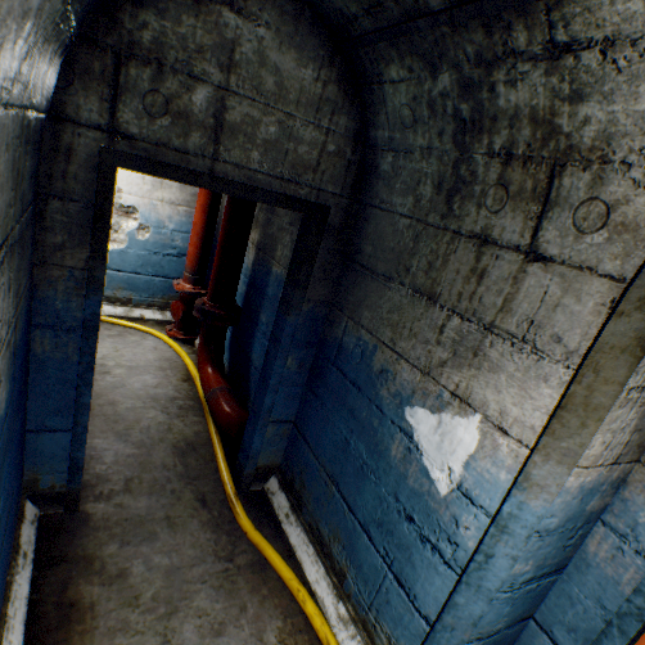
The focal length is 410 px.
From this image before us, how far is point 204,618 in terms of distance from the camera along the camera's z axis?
2.15 m

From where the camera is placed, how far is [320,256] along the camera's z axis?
2606 millimetres

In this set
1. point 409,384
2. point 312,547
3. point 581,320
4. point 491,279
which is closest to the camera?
point 581,320

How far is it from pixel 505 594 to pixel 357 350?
1343 mm

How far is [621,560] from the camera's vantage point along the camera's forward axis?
1819 mm

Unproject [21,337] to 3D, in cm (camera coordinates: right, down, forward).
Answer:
(-123, 6, 159)

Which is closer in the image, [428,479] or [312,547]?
[428,479]

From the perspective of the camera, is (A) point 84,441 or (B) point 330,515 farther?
(B) point 330,515

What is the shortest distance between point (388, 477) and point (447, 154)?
1.60m

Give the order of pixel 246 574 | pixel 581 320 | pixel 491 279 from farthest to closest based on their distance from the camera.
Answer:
pixel 246 574
pixel 491 279
pixel 581 320

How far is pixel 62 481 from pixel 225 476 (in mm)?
1136

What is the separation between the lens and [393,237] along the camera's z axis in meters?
2.31

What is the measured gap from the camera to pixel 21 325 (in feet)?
5.12

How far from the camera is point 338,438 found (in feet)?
8.44

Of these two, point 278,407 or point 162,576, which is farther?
point 278,407

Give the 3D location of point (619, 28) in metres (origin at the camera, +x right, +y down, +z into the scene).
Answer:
(0.78, -0.77, 1.17)

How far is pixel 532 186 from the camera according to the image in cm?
160

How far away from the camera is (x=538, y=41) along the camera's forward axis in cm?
136

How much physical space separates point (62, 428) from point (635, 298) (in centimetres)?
272

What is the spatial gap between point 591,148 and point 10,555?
9.82 ft

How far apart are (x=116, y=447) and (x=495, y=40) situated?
11.1ft

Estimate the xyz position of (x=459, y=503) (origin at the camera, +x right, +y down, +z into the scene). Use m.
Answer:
(0.58, 0.78, 1.80)

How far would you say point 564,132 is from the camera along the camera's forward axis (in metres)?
1.45
